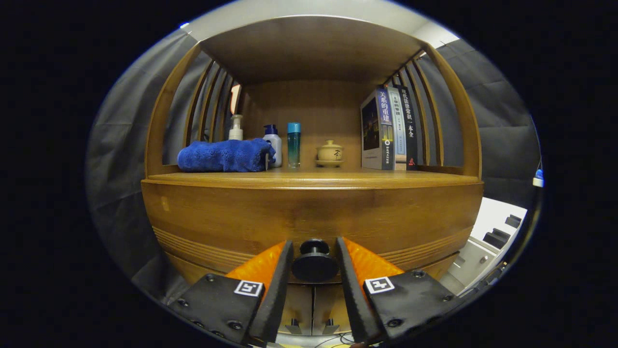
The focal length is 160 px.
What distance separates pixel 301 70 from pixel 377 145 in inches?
15.35

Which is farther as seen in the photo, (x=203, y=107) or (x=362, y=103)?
(x=362, y=103)

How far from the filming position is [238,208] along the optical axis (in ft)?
0.546

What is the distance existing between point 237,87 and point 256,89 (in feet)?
0.255

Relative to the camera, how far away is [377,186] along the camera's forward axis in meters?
0.165

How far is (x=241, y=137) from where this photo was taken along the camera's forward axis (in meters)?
0.446

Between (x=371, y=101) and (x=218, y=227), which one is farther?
(x=371, y=101)

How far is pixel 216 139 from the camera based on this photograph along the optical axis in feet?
1.253

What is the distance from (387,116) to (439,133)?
0.462ft

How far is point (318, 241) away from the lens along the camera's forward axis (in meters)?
0.163

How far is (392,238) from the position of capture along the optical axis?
0.172 m

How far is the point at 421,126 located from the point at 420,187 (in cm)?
26.6

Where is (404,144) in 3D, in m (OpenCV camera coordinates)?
(0.230, -0.104, 0.340)

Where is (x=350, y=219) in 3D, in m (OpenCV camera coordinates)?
(0.042, 0.049, 0.168)

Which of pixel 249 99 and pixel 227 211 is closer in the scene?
pixel 227 211

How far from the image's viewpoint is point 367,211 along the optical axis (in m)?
0.167

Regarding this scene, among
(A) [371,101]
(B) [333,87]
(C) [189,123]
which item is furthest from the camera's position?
(B) [333,87]

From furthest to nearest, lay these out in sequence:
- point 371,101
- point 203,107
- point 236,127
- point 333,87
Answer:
point 333,87
point 236,127
point 371,101
point 203,107

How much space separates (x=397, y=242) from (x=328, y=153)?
1.082 ft

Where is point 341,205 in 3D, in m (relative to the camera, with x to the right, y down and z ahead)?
(0.031, 0.031, 0.165)

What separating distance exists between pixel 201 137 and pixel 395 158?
1.586ft

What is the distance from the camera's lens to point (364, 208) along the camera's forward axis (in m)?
0.167

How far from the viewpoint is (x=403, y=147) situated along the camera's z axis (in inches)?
13.42
